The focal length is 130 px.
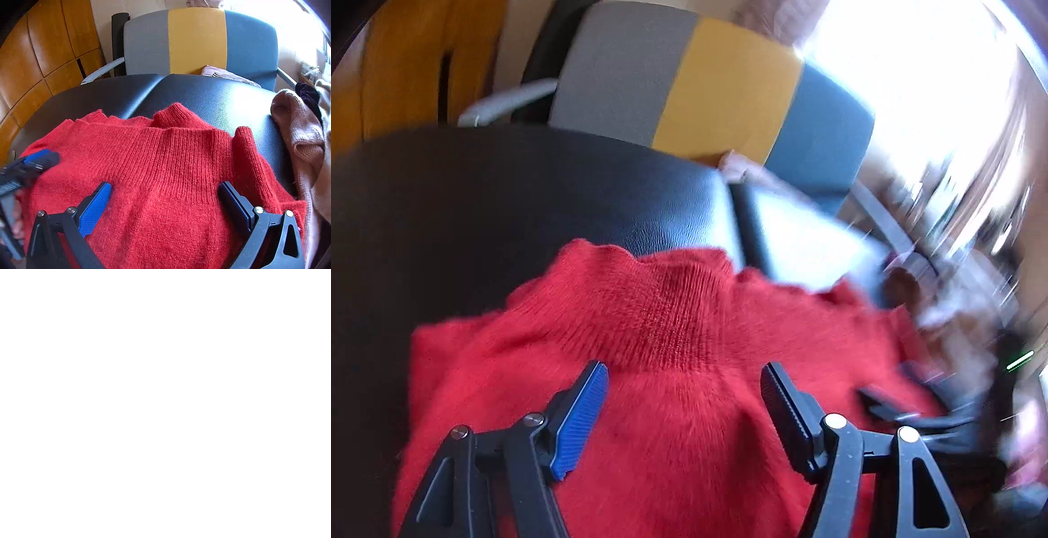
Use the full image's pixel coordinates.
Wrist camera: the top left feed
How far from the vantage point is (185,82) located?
309 millimetres

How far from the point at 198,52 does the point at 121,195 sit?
901mm

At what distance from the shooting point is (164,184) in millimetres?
114

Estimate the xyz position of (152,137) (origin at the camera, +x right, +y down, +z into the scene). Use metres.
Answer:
(-0.015, -0.007, 0.149)

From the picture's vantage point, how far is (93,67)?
3.459 ft

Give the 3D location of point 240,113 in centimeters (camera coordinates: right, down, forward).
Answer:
(14.2, -5.6, 20.5)

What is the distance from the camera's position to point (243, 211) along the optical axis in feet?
0.22

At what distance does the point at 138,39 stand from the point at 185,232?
1112mm

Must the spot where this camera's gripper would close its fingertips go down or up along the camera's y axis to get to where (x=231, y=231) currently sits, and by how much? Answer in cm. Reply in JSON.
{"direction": "down", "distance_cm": 3.3}

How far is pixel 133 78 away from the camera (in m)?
0.38

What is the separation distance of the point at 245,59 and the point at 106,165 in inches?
36.27

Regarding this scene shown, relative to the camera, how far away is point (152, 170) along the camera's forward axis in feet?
0.41

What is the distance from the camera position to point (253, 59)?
53.0 cm

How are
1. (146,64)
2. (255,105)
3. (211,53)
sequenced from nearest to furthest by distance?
(255,105) < (211,53) < (146,64)

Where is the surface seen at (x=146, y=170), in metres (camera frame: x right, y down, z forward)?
(-0.018, 0.027, 0.124)

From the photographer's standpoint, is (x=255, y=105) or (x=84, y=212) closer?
(x=84, y=212)

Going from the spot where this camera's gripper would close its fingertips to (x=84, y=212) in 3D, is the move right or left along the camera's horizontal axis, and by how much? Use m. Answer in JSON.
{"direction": "left", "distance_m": 0.057}

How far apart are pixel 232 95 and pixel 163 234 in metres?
0.29

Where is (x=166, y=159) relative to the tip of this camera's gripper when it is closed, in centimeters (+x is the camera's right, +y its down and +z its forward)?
(0.0, -2.0, 0.1)

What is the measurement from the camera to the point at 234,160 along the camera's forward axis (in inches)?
4.70

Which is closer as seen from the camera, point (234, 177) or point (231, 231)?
point (231, 231)

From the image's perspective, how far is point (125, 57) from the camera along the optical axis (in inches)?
34.05

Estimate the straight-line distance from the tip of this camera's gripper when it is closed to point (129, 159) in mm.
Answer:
44

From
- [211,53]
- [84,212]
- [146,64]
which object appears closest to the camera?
[84,212]

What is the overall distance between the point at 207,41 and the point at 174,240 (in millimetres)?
933

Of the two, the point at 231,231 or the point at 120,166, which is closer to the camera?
the point at 231,231

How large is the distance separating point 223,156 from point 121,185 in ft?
0.35
